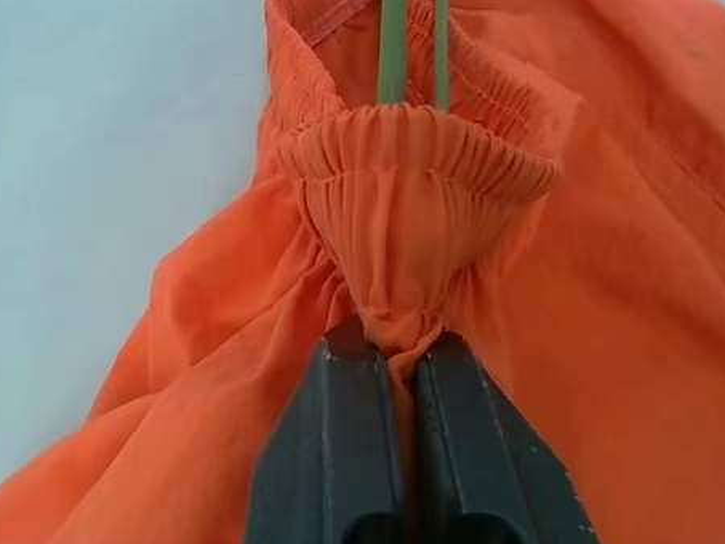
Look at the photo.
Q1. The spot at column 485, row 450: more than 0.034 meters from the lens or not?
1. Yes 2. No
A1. 1

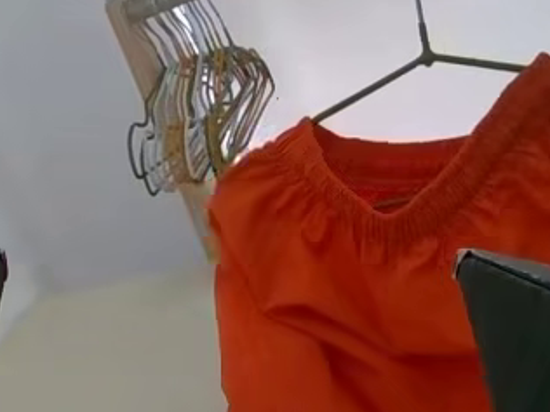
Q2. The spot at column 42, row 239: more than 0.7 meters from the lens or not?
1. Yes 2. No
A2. 1

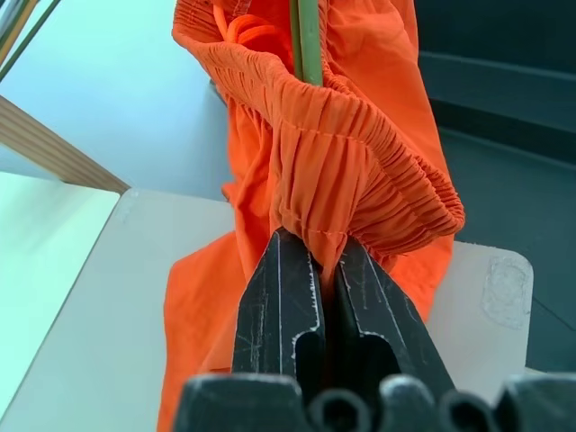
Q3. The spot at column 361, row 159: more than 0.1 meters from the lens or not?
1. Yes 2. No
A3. 2

